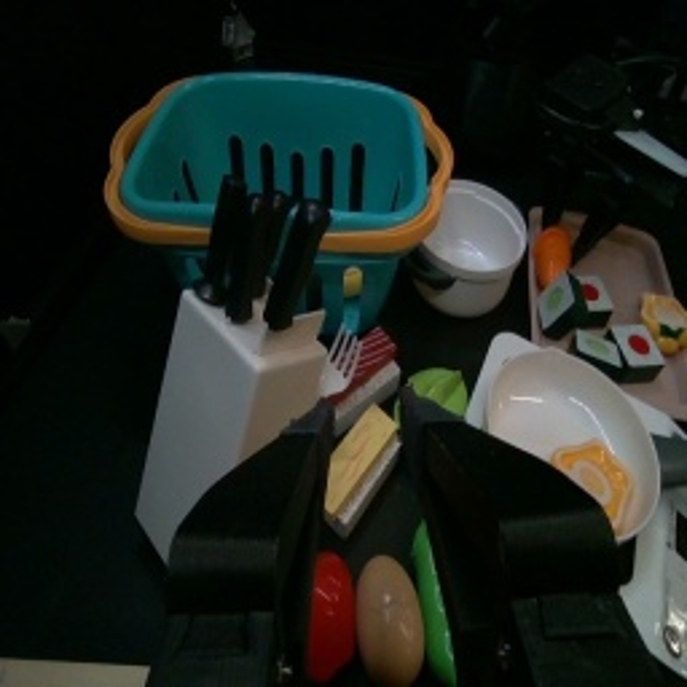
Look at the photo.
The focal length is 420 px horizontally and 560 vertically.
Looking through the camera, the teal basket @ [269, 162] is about 19.0 inches away.
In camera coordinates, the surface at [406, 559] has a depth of 12.5 inches.
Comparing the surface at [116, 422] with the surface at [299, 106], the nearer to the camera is the surface at [116, 422].
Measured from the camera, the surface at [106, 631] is 11.2 inches away.
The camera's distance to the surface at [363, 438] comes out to 13.2 inches.
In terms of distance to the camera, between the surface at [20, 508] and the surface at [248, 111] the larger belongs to the surface at [248, 111].
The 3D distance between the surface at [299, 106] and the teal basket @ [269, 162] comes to 2.3 inches.
